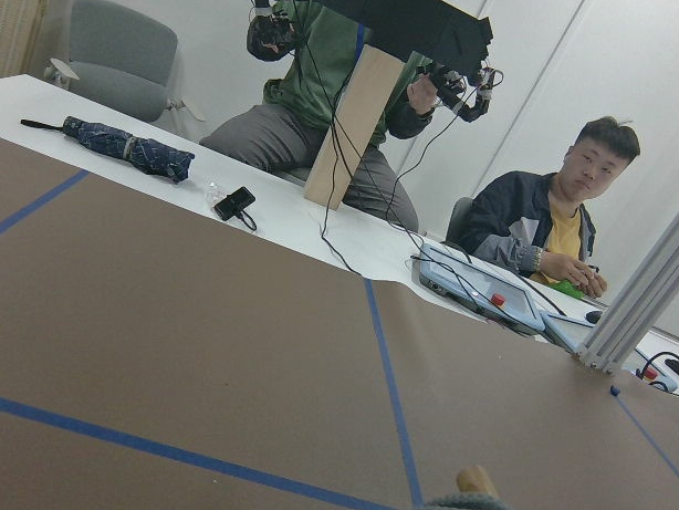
farther from lens, the point at (x=345, y=187) or the point at (x=87, y=219): The point at (x=345, y=187).
farther object (the point at (x=274, y=103) | the point at (x=104, y=289)): The point at (x=274, y=103).
the point at (x=272, y=468) depth (from camera): 36.3 centimeters.
distance the point at (x=87, y=219) to the point at (x=274, y=103): 115.4 centimeters.
viewer distance to the point at (x=170, y=355): 42.1 centimeters.
measured depth of the point at (x=166, y=45): 216.3 centimeters.
